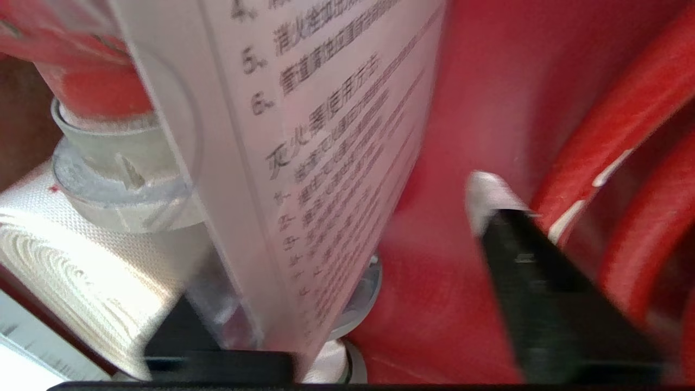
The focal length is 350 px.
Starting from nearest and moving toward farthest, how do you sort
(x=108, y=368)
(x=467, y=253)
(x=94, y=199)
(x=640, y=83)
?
(x=640, y=83) < (x=94, y=199) < (x=467, y=253) < (x=108, y=368)

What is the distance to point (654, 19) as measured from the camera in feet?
0.395

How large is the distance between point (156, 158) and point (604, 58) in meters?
0.181

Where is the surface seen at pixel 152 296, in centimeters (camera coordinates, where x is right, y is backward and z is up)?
(-12.0, -21.5, -6.2)

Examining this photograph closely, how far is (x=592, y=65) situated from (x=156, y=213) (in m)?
0.189

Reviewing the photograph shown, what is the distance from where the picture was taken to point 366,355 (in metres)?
0.442

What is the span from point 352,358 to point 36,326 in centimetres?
30.4

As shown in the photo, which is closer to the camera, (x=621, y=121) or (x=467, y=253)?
(x=621, y=121)

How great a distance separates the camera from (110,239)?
19.6 cm

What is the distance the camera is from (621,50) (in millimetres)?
131

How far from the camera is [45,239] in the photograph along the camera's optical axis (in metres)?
0.201

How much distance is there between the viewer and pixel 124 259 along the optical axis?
20.1 cm

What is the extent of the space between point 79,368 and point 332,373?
0.244 meters

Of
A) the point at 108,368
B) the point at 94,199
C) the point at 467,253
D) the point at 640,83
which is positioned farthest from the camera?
the point at 108,368

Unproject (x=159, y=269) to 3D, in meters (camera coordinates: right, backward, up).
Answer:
(-0.113, -0.211, -0.044)

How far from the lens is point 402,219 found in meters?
0.251

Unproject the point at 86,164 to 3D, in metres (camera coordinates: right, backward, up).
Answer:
(-0.112, -0.150, 0.013)

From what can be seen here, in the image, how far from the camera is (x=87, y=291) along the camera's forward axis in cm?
24.3

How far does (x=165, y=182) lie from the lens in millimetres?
148

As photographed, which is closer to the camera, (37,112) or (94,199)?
(94,199)

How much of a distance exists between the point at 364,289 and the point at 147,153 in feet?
0.533

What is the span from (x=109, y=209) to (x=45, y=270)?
0.137 m
